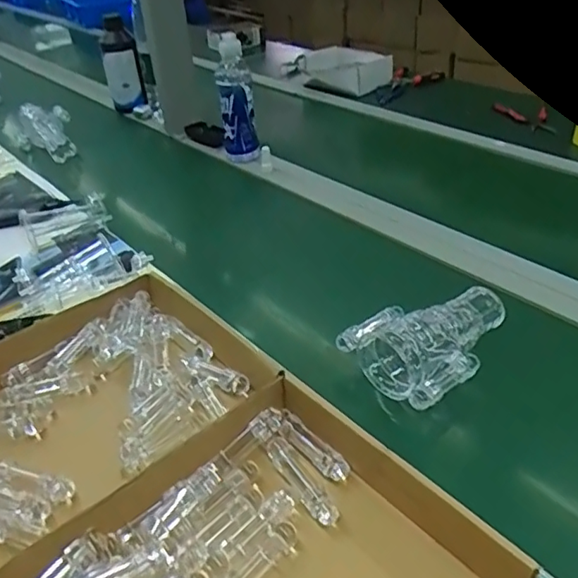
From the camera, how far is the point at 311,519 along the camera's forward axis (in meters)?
0.476

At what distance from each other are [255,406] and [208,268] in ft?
4.123

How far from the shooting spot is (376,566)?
1.488ft

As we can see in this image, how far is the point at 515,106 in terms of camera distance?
1.303m

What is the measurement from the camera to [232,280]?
1.824m

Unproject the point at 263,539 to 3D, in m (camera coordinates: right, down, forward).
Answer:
(-0.021, 0.204, 0.457)

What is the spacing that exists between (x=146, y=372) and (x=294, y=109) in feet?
4.256

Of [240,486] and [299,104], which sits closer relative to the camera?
[240,486]

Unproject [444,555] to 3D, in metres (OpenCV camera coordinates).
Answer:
(0.125, 0.214, 0.451)

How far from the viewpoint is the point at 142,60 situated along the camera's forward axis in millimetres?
1322

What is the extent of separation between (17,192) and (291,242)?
83.7 centimetres

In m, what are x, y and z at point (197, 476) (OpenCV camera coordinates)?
(-0.081, 0.164, 0.492)

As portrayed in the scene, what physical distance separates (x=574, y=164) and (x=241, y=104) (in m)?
0.697

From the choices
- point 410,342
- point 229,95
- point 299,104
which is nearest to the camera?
point 410,342

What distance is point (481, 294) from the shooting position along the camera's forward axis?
657 millimetres

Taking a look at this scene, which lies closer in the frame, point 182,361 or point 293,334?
point 182,361

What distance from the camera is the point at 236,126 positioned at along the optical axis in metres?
1.118

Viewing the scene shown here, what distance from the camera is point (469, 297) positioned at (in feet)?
2.150

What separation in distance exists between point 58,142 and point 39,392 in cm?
82.2

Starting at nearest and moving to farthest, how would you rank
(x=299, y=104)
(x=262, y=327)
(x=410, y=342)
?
(x=410, y=342)
(x=299, y=104)
(x=262, y=327)

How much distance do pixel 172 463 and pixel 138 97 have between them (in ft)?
4.012

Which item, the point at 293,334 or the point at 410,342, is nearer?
the point at 410,342

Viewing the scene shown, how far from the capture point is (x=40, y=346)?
0.656 m
